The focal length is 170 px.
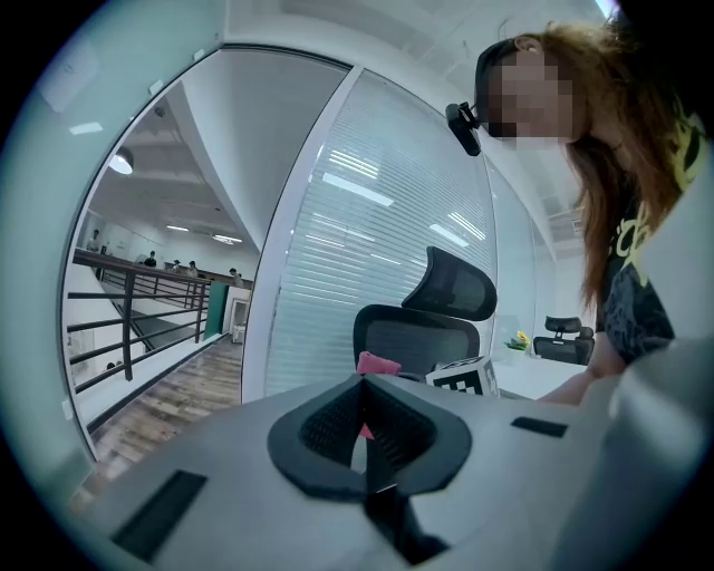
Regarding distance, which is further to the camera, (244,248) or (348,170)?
(244,248)

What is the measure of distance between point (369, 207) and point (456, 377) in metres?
0.52

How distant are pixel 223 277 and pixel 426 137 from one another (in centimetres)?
461.9

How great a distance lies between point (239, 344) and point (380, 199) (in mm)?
3412

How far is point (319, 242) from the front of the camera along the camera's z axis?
1.465 ft

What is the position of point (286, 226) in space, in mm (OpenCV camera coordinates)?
(-191, -157, 402)

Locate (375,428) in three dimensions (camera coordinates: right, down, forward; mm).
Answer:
(10, 89, 87)

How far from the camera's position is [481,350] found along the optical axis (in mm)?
750

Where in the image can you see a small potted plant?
(520, 339)

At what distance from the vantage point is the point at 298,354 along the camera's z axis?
1.314 feet

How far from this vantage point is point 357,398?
0.310ft

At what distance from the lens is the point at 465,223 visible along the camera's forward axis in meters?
0.75

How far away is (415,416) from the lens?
0.06 meters

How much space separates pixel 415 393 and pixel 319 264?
0.41 meters

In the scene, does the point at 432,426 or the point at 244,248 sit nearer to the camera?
the point at 432,426

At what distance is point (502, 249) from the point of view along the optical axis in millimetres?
908

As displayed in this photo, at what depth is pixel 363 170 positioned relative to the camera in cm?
52.4

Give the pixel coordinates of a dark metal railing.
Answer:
(146, 300)

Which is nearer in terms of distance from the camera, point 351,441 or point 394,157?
point 351,441
